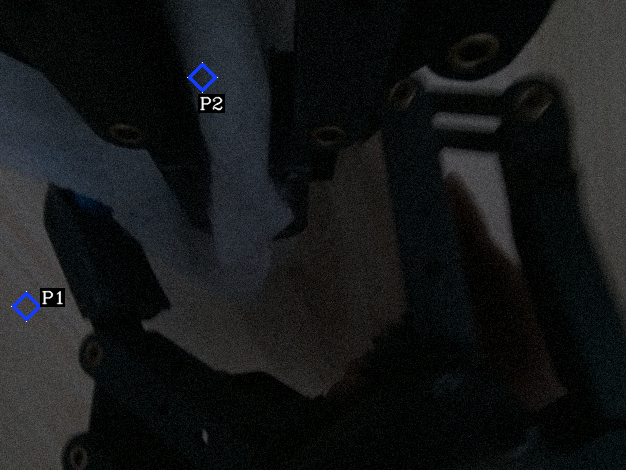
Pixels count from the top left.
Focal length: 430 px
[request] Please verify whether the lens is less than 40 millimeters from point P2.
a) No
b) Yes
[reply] a
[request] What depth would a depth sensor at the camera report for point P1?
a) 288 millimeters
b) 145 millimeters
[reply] b
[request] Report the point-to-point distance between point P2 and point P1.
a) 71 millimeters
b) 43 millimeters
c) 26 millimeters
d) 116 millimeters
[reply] d
